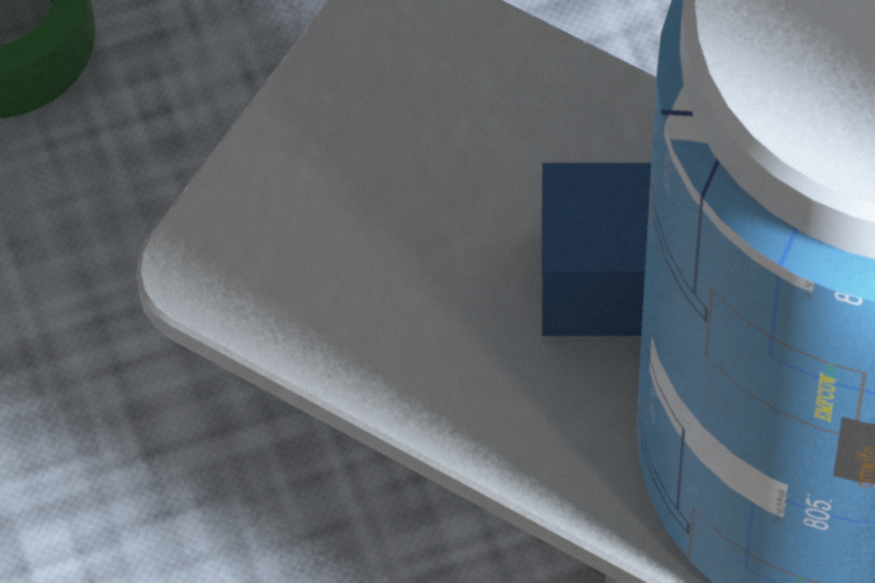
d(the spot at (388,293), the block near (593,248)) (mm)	48
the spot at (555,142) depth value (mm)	819
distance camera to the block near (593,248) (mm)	777
